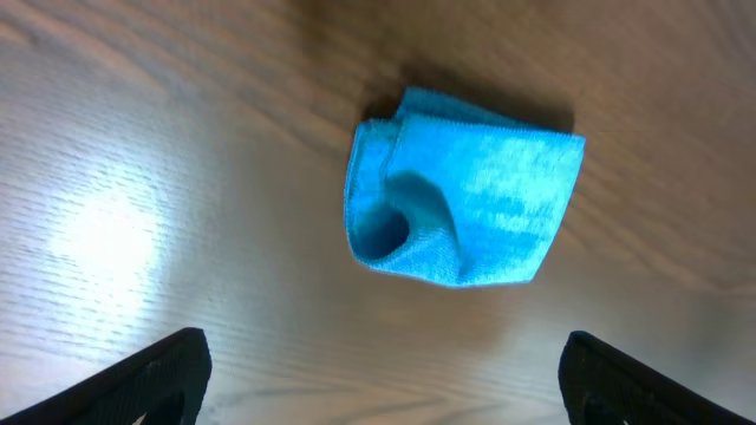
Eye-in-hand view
The cloth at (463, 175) is located one hundred fifty-nine millimetres from the end effector's fingertips.
